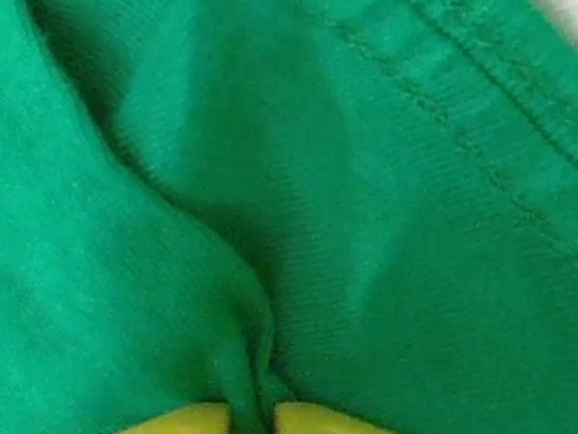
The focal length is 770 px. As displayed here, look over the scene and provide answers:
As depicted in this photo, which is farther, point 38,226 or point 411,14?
point 38,226

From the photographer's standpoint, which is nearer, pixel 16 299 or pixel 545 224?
pixel 545 224

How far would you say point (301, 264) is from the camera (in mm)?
79

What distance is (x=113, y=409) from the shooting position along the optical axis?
96mm

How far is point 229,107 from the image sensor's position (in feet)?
0.237

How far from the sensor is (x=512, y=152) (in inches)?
2.63

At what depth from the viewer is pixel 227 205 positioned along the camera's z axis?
77 mm

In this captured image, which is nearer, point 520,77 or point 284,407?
point 520,77

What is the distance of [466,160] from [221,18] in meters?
0.025

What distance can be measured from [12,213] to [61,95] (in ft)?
0.060

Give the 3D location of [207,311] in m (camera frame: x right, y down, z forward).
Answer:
(-0.009, 0.010, 0.086)

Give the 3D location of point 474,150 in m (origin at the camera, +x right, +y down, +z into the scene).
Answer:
(0.016, -0.006, 0.068)

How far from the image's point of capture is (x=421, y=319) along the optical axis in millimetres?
78

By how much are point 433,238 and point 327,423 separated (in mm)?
24

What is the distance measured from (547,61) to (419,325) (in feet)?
0.095

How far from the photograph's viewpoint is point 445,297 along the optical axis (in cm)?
7.6

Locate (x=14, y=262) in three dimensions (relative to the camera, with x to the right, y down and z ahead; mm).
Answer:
(-33, 5, 91)

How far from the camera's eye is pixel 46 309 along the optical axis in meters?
0.092

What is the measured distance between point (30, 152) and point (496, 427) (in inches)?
2.20

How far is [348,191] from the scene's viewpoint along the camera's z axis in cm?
7.3

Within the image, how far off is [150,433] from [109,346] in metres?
0.014
